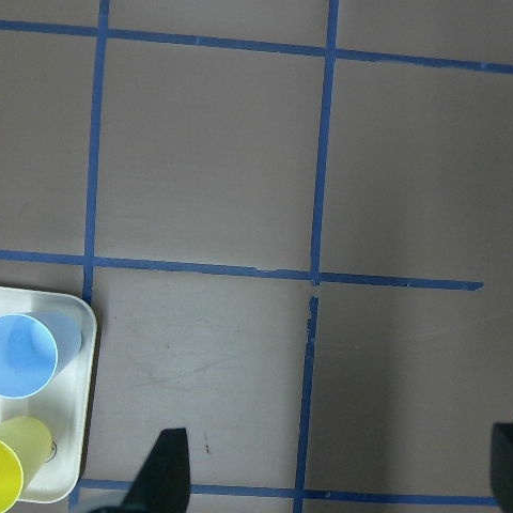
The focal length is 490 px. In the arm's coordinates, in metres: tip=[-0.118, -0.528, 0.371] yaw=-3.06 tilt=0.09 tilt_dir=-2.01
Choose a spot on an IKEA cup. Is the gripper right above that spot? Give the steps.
IKEA cup: at (21, 350)
Going straight down, the gripper lands at: (295, 301)
Gap right in the image ≈ -0.262 m
Gap up in the image ≈ -0.037 m
Image right, in the arm's axes = (cos(yaw), sin(yaw)) = (cos(-3.06), sin(-3.06)) = (-0.997, -0.082)
Image up, in the arm's axes = (-sin(yaw), cos(yaw)) = (0.082, -0.997)
Move = gap right × image right + gap up × image up = -0.262 × (-0.997, -0.082) + (-0.037) × (0.082, -0.997) = (0.258, 0.058) m
New position = tip + move = (-0.118, -0.528) + (0.258, 0.058) = (0.140, -0.470) m
Length of the move = √(0.258² + 0.058²) = 0.264 m
Lined up (within 0.02 m)? 0.264 ≥ 0.02, so no
